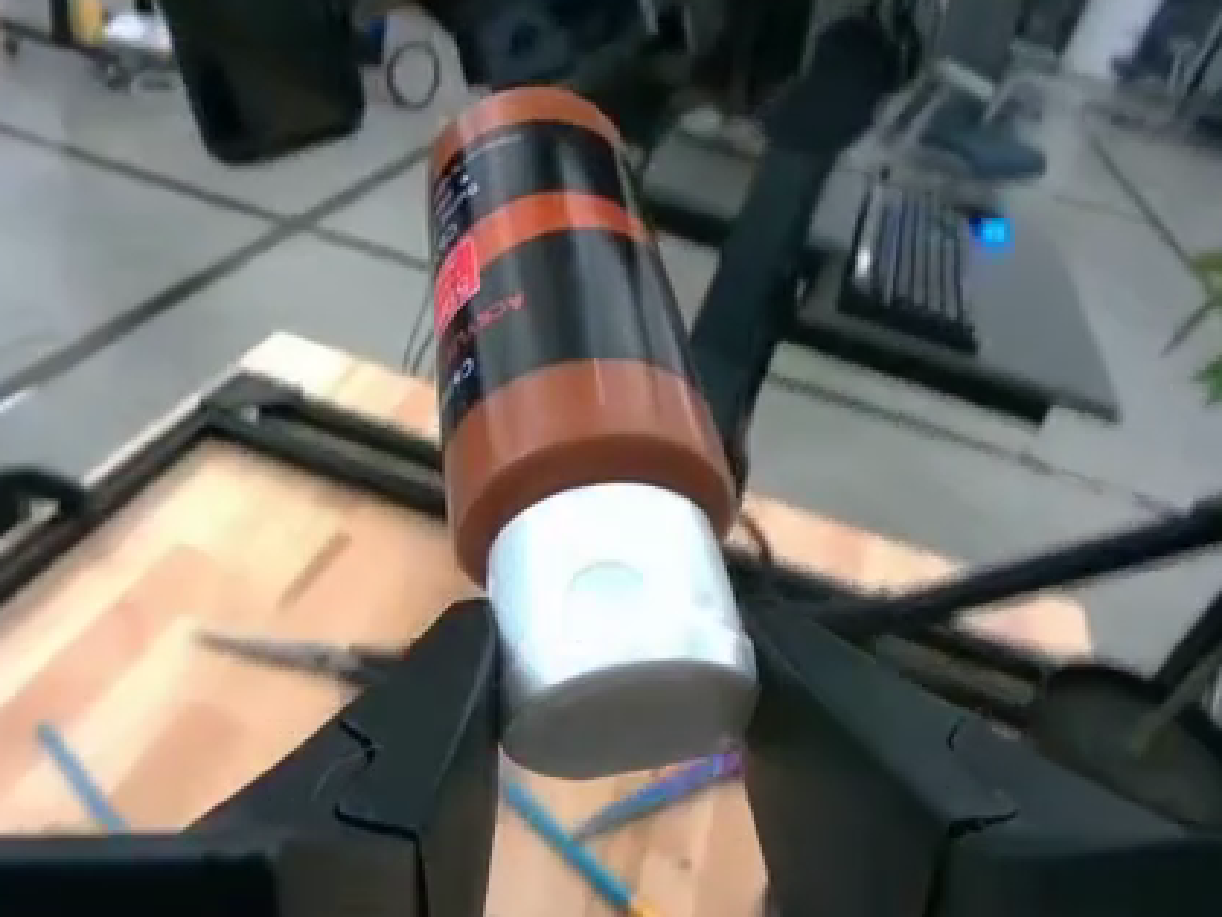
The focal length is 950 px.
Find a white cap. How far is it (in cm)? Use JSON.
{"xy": [632, 682], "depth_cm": 9.1}
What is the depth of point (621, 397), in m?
0.111
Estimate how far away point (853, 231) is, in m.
1.096
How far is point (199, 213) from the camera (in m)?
3.145
